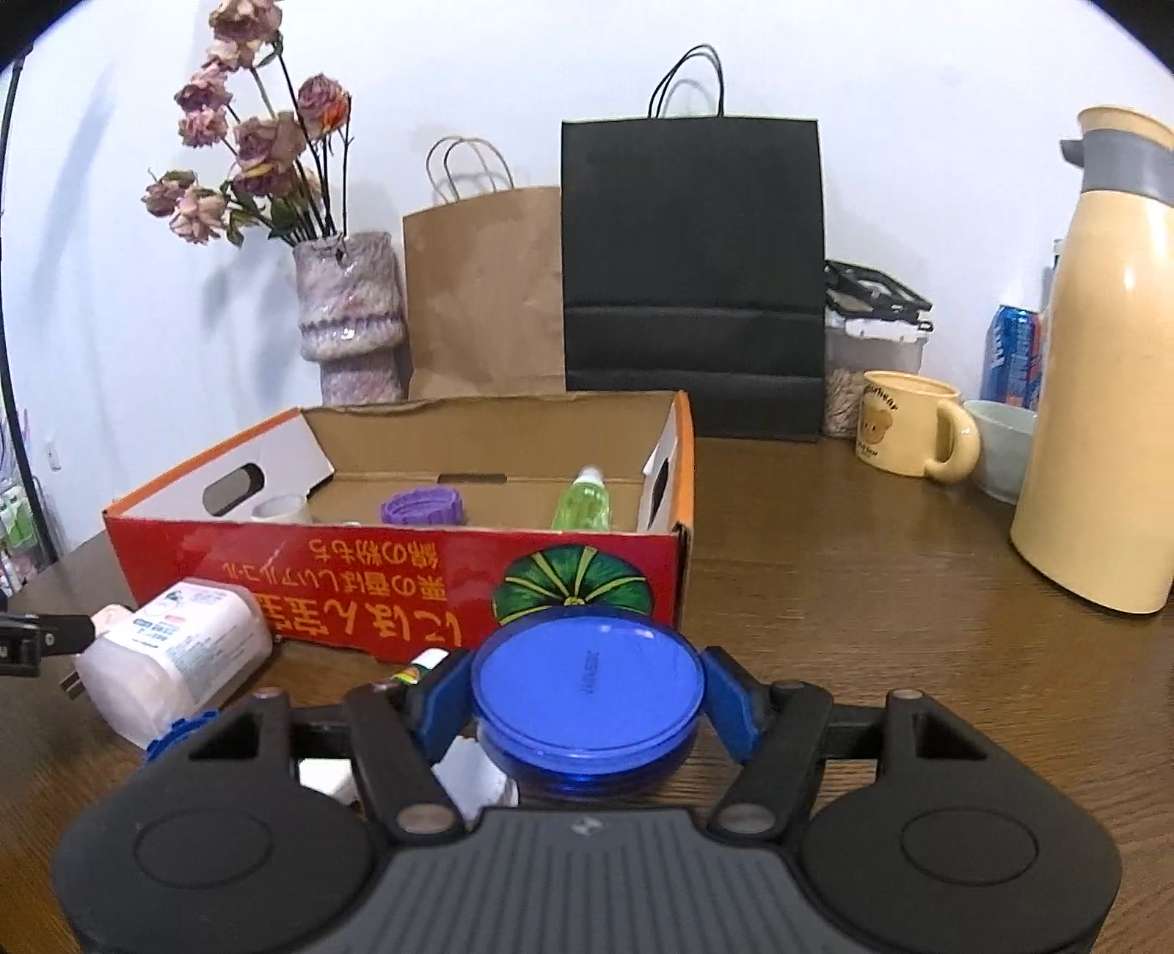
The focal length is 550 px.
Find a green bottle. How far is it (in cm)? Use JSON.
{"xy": [582, 500], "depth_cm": 32.0}
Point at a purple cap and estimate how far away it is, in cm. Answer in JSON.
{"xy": [424, 507], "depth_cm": 33.9}
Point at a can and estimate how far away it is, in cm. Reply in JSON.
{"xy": [1015, 360], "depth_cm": 47.0}
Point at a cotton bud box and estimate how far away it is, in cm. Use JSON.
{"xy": [172, 657], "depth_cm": 16.7}
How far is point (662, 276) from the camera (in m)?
0.478
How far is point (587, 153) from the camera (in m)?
0.442
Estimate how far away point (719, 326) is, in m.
0.485
